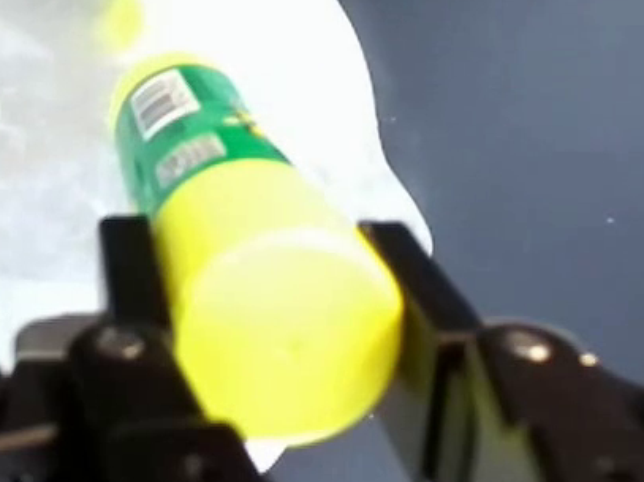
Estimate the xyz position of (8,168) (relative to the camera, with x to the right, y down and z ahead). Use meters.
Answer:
(-0.083, -0.019, 0.303)

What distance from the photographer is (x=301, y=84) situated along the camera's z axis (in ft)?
1.004

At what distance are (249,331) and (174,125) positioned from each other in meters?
0.055

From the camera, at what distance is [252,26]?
0.297 meters

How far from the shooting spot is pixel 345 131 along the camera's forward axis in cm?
31.3

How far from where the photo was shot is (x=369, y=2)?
31.5 cm

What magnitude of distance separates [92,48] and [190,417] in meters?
0.196

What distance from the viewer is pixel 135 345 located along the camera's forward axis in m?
0.126

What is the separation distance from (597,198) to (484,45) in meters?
0.057

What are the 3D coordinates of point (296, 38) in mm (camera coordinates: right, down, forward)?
(-7, -52, 300)

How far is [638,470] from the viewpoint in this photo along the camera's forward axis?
108 millimetres

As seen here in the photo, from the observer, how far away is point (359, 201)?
32.3 cm

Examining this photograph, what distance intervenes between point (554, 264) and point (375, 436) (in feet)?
0.244

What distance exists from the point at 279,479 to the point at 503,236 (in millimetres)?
103

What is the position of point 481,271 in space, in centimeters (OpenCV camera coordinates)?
(4.4, 0.8, 35.4)

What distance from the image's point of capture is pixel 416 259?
16.1 centimetres

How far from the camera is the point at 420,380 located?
14.8cm
